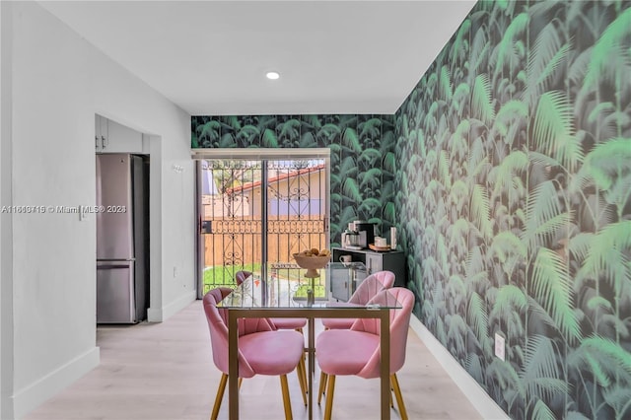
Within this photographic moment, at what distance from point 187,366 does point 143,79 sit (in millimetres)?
2724

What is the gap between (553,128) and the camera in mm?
1462

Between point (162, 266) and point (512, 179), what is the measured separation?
3610 millimetres

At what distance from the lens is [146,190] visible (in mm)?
4082

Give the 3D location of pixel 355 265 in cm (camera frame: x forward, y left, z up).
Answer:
(323, -37, -52)

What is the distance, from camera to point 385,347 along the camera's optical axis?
1.73 m

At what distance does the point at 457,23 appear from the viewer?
2.40 metres

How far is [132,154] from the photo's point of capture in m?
3.87

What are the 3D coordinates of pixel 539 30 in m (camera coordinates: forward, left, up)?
(1.54, -0.99, 0.80)

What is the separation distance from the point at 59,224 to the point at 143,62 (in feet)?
5.07

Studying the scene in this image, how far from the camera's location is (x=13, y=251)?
2.05 meters

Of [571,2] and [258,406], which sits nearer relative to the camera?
[571,2]

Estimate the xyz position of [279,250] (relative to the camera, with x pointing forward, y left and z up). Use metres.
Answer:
(4.99, 0.52, -0.59)

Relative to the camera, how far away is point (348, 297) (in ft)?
7.20

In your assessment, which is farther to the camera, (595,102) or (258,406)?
(258,406)

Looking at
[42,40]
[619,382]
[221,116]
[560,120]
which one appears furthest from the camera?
[221,116]

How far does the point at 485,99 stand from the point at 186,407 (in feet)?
8.70

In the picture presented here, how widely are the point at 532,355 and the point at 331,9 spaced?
2.25 metres

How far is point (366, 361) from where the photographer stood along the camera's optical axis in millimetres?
1851

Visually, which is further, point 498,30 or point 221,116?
point 221,116

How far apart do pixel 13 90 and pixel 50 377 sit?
1.83 m

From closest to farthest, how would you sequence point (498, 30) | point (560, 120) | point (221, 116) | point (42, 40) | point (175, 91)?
point (560, 120) → point (498, 30) → point (42, 40) → point (175, 91) → point (221, 116)

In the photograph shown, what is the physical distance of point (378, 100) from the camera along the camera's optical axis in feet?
13.4
